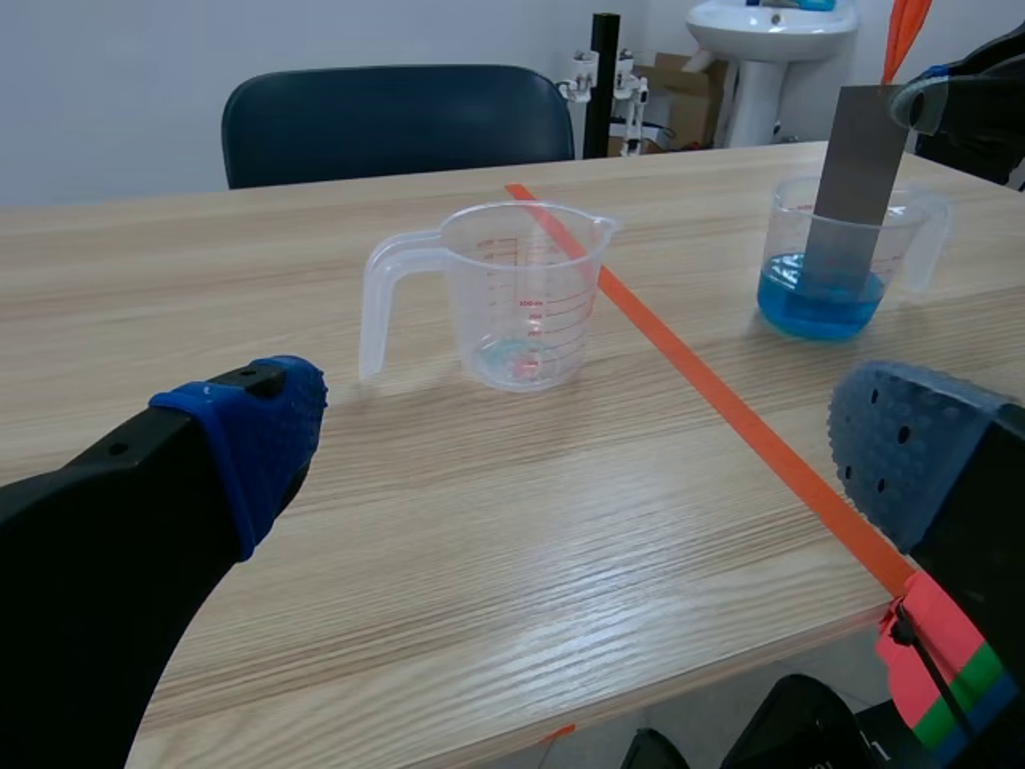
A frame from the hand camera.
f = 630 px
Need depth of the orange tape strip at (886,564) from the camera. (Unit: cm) 27.1
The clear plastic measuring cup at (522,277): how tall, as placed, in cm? 8.7
